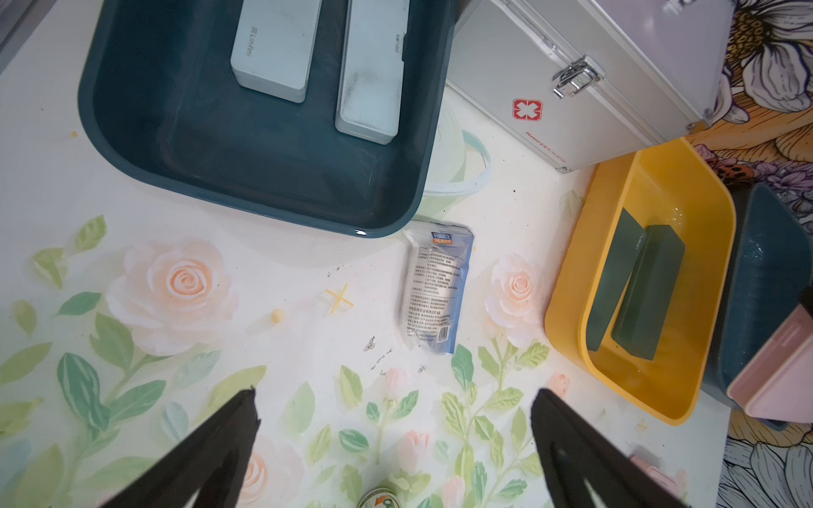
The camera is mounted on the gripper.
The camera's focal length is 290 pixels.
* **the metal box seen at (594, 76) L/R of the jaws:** Right
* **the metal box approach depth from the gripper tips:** 0.246 metres
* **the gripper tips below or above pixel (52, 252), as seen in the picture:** Below
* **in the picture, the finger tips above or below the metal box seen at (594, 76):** Below
